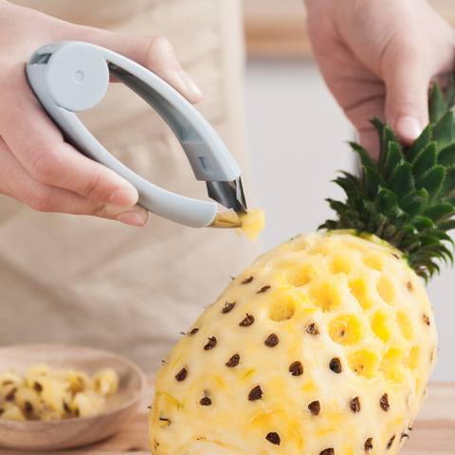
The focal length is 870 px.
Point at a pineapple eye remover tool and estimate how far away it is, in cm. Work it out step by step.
Location: (195, 136)
Endpoints: (38, 48), (245, 211)
Span in the image = √((245 − 38)² + (211 − 48)²) = 263 px
Physical span ≈ 12.0 cm
Depth = focal length × physical span ÷ span in the image = 870 × 12.0 ÷ 263 = 39.7 cm
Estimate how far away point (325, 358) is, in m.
0.419
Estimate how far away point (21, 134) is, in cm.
39.7
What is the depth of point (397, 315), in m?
0.447
